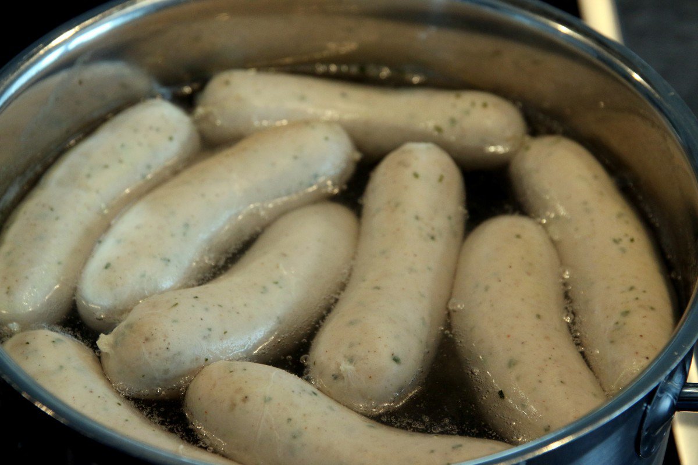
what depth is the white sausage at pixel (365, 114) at The depth is 43.9 cm.
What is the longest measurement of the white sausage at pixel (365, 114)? It's about 12.0 cm long.
